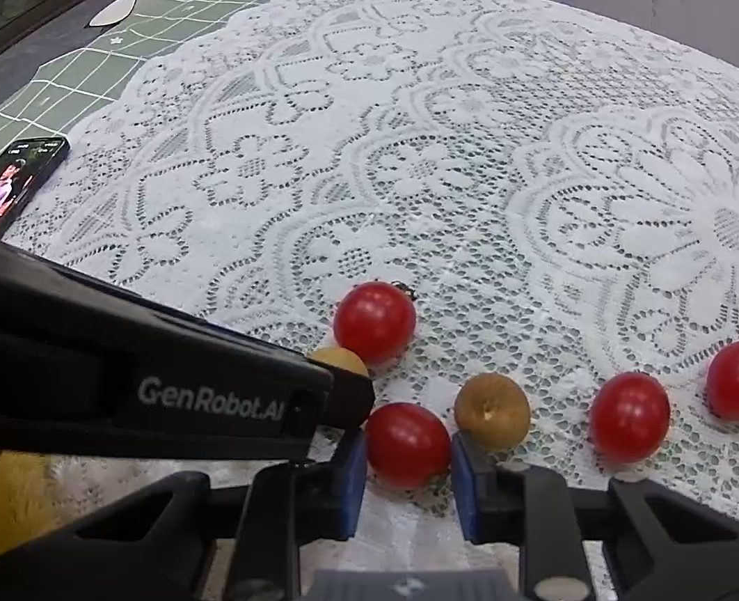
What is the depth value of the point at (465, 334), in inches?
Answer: 8.4 in.
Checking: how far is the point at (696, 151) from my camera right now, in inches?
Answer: 11.2 in.
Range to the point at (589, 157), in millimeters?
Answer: 279 mm.
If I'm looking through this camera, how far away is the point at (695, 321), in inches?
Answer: 8.2 in.
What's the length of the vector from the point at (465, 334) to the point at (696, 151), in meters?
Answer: 0.219 m.
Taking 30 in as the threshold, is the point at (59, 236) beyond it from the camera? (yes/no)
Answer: No.
